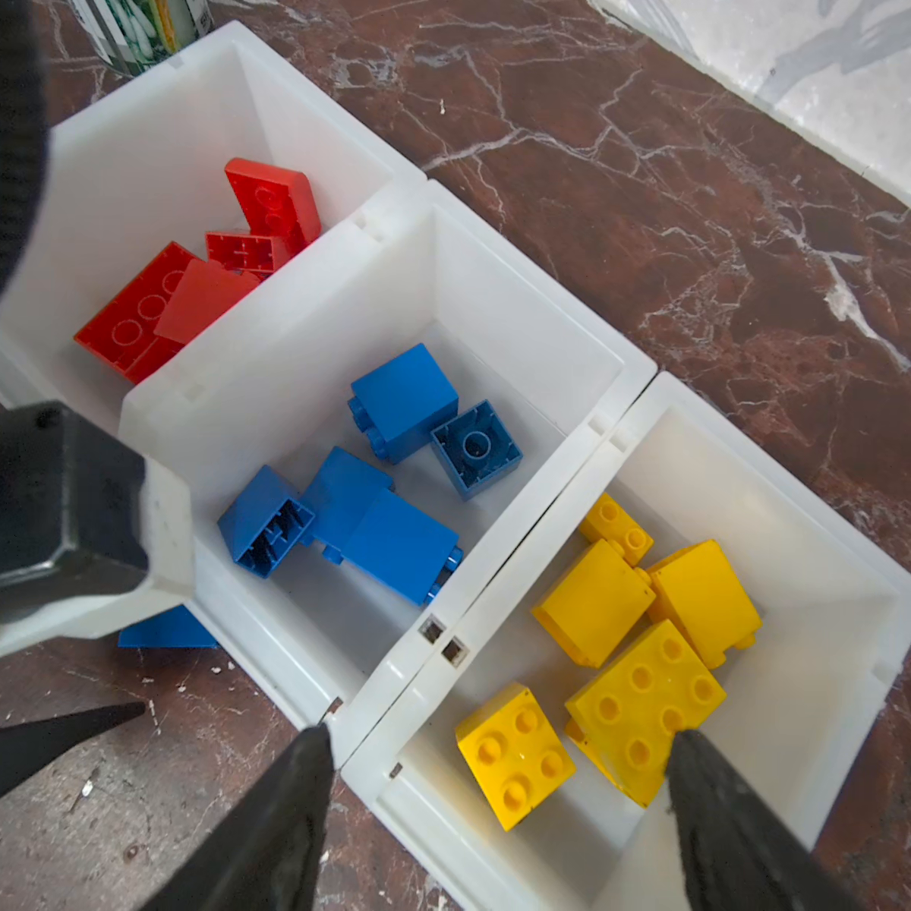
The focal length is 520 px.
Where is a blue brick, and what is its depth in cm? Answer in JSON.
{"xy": [266, 520], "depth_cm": 21.2}
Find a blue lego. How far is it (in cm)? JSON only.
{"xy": [479, 453], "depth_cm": 25.1}
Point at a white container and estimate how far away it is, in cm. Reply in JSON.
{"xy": [591, 852], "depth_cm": 21.3}
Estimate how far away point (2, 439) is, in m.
0.094
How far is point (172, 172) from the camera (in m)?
0.246
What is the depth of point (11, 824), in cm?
19.9
